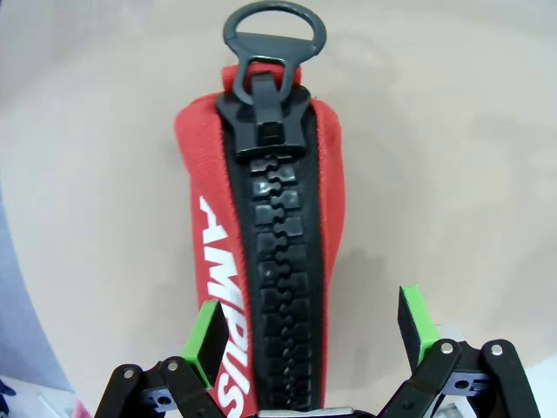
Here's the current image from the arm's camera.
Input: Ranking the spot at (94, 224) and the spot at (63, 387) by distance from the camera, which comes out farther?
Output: I think the spot at (63, 387).
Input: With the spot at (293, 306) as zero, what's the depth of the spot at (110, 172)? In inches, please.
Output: 3.4 inches more distance.
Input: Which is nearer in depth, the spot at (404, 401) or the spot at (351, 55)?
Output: Looks like the spot at (404, 401).
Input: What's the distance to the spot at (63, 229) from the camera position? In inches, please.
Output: The depth is 7.3 inches.
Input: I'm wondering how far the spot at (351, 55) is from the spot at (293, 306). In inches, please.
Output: 5.9 inches or so.
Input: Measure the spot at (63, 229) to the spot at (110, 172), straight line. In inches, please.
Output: Around 2.3 inches.
